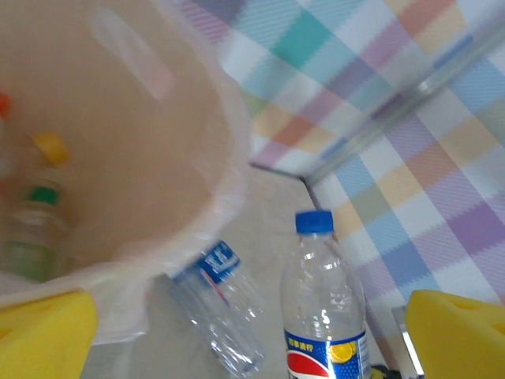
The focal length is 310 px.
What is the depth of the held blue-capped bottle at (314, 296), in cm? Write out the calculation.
True size ≈ 6.8 cm
Edges: (280, 299), (363, 292)
Size in the image = sqrt((363 - 280)^2 + (299 - 292)^2) = 83 px
Depth = focal length * true size / size in the image = 310 * 6.8 / 83 = 25.4 cm
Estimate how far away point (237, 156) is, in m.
0.181
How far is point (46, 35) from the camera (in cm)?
24.7
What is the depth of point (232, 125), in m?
0.197
